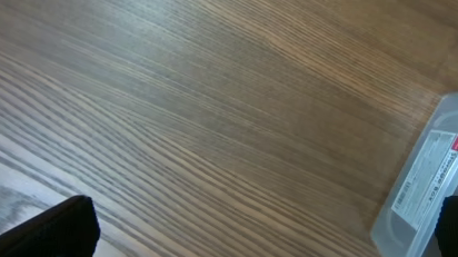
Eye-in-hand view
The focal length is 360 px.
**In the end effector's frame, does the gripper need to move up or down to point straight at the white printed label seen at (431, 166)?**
Down.

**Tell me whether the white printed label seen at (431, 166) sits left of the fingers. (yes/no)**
No.

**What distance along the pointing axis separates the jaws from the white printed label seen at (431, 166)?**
169 mm.

